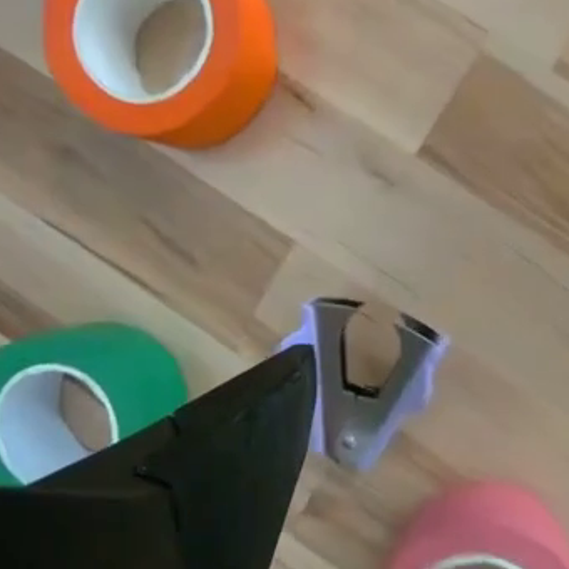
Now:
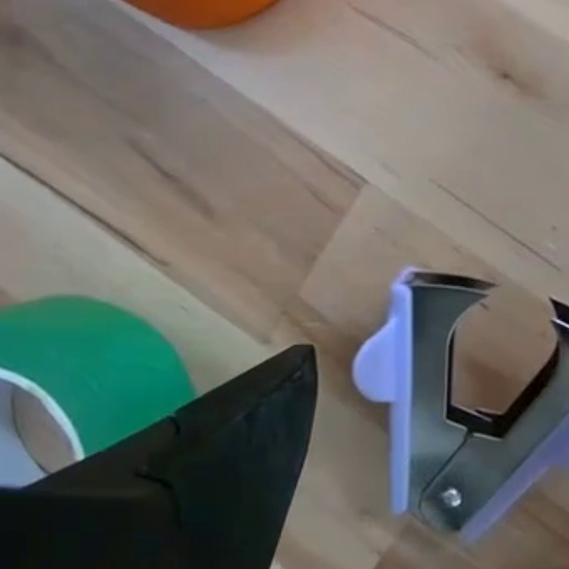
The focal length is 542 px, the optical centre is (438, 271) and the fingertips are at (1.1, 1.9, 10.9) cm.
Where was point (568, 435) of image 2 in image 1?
[410, 393]
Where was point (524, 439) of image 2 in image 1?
[388, 398]
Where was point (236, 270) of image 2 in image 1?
[212, 300]
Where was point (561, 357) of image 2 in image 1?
[401, 343]
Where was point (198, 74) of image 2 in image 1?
[186, 176]
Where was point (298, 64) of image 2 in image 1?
[251, 169]
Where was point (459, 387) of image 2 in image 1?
[350, 368]
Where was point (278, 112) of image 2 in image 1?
[238, 199]
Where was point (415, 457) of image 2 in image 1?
[325, 417]
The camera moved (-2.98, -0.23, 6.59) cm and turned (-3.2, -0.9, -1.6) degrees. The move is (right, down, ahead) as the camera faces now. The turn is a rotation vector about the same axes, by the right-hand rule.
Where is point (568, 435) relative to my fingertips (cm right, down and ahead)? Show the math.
Same point in image 1: (410, 393)
Lens distortion: small
Without the rotation = (410, 393) rotated by (3.2, 0.9, 1.6) degrees = (416, 361)
Parallax in x = 416 − 568 = -152 px
Pixels from centre = 416 − 438 = -22 px
Depth = (focal length × move right − pixels from centre × move ahead) / parallax = (542 × (-2.98) − (-22) × 6.59) / (-152) = (-1615.16 − (-144.98)) / (-152) = -1470.18 / (-152) = 9.7 cm
Right of the camera = (x − centre x) × depth / focal length = (568 − 438) × 9.7 / 542 = 2.3 cm
Down from the camera = (y − centre y) × depth / focal length = (435 − 271) × 9.7 / 542 = 2.9 cm
From the fingertips = (right, down, depth) − fingertips = (2.3, 2.9, 9.7) − (1.1, 1.9, 10.9) = (1.2, 1.0, -1.2) cm
Between the fingers? yes
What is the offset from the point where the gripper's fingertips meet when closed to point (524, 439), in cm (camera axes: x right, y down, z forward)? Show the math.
Same point in image 1: (388, 398)
Lens distortion: small
Without the rotation = (388, 398) rotated by (3.2, 0.9, 1.6) degrees = (394, 365)
Parallax in x = 394 − 524 = -130 px
Pixels from centre = 394 − 438 = -44 px
Depth = (focal length × move right − pixels from centre × move ahead) / parallax = (542 × (-2.98) − (-44) × 6.59) / (-130) = (-1615.16 − (-289.96)) / (-130) = -1325.2 / (-130) = 10.2 cm
Right of the camera = (x − centre x) × depth / focal length = (524 − 438) × 10.2 / 542 = 1.6 cm
Down from the camera = (y − centre y) × depth / focal length = (439 − 271) × 10.2 / 542 = 3.2 cm
From the fingertips = (right, down, depth) − fingertips = (1.6, 3.2, 10.2) − (1.1, 1.9, 10.9) = (0.5, 1.3, -0.7) cm
Between the fingers? yes
